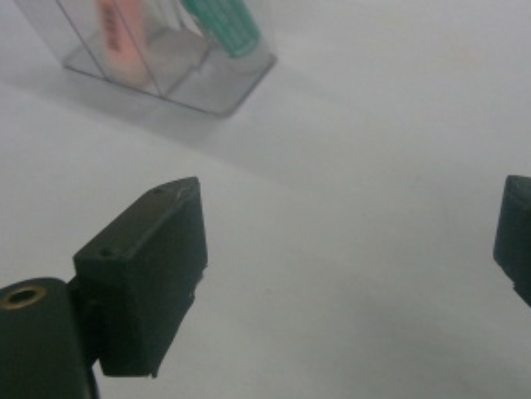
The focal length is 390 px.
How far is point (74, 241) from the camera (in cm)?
16.9
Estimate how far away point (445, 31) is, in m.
0.241
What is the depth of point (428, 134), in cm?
19.4
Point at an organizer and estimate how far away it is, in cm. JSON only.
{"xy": [176, 42], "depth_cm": 17.3}
